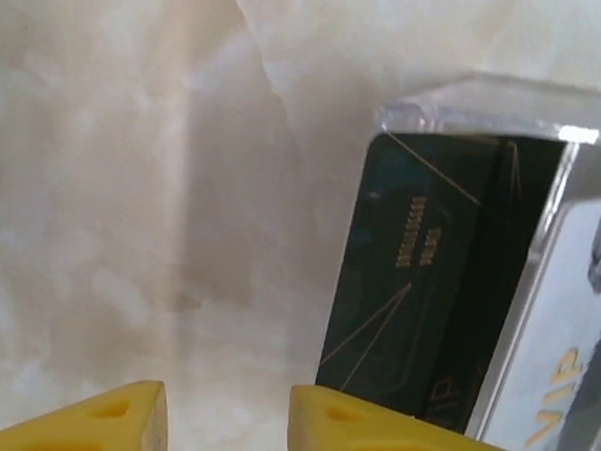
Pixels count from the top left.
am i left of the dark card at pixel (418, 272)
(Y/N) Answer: Y
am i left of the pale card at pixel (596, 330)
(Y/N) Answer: Y
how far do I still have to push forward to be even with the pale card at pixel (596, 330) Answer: 3.0 centimeters
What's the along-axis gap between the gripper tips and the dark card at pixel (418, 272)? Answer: 2.7 centimeters
